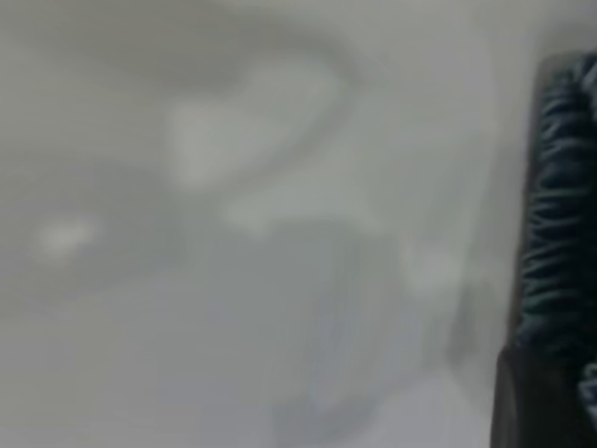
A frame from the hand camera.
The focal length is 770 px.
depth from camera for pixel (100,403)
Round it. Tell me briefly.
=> The distance between the lens and pixel (100,403) is 19cm.
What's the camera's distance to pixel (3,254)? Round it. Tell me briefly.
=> Looking through the camera, pixel (3,254) is about 17cm away.
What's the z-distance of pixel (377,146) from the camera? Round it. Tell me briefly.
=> Along the camera's viewing axis, pixel (377,146) is 20cm out.
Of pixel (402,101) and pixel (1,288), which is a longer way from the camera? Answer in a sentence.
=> In terms of distance to the camera, between pixel (402,101) and pixel (1,288) the larger belongs to pixel (402,101).
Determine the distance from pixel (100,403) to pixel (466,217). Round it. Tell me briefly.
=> Straight-line distance, pixel (100,403) to pixel (466,217): 11cm.
